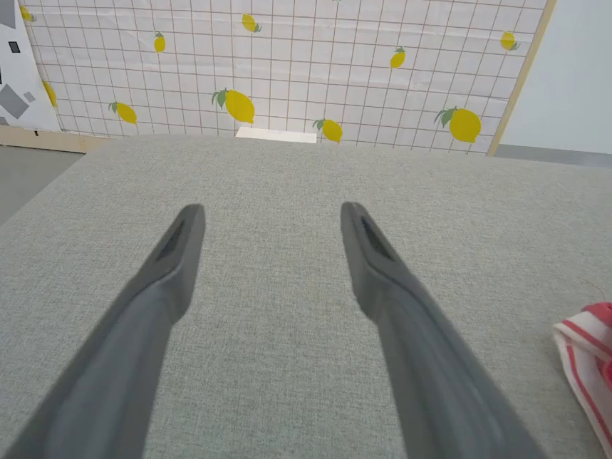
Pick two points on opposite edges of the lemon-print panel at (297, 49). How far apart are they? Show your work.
Actual size: about 128.7 cm
Edges: (33, 49), (536, 49)
Size in the image = 536 - 33 = 503 px
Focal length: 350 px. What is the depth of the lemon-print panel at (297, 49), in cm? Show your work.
Depth = focal length * actual size / size in the image = 350 * 128.7 / 503 = 89.6 cm
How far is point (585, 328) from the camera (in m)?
0.191
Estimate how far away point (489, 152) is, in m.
0.910
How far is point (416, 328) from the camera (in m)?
0.067
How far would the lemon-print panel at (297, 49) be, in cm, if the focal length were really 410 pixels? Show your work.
Depth = focal length * actual size / size in the image = 410 * 128.7 / 503 = 104.9 cm
